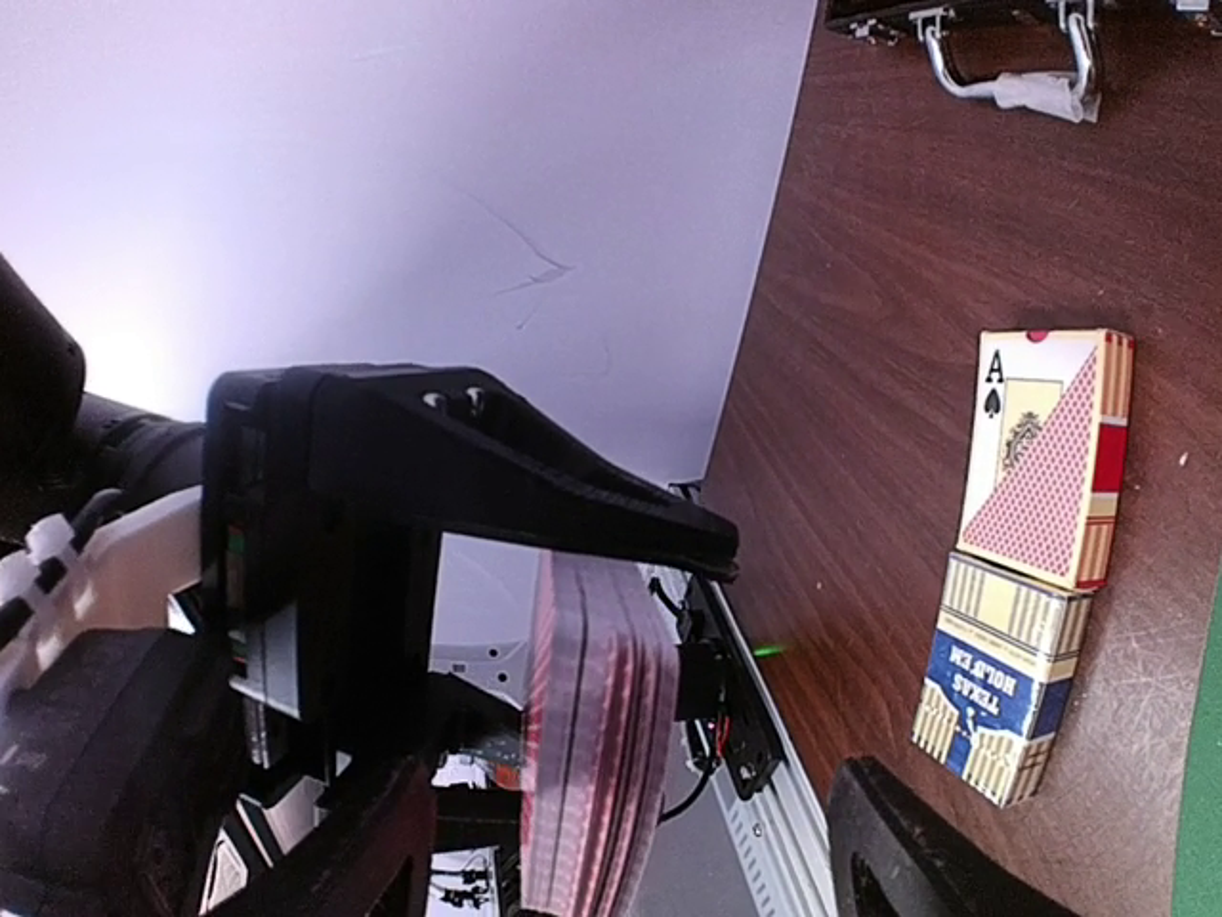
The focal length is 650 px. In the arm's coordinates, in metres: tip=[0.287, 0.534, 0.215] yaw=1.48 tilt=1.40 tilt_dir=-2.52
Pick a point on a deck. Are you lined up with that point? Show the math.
Deck: at (596, 734)
Where the gripper would land if it went straight down: (631, 801)
Gap right in the image ≈ 0.011 m (measured in the arm's xy plane; from this camera angle, the point appears left of the landing spot)
Gap up in the image ≈ 0.011 m
Image right, in the arm's axes = (cos(yaw), sin(yaw)) = (cos(1.48), sin(1.48)) = (0.091, 0.996)
Image up, in the arm's axes = (-sin(yaw), cos(yaw)) = (-0.996, 0.091)
Move = gap right × image right + gap up × image up = 0.011 × (0.091, 0.996) + 0.011 × (-0.996, 0.091) = (-0.010, 0.012) m
Goal = tip + move = (0.287, 0.534) + (-0.010, 0.012) = (0.277, 0.546) m
Distance to move = √((-0.010)² + 0.012²) = 0.016 m
Lined up (within 0.02 m)? 0.016 < 0.02, so yes
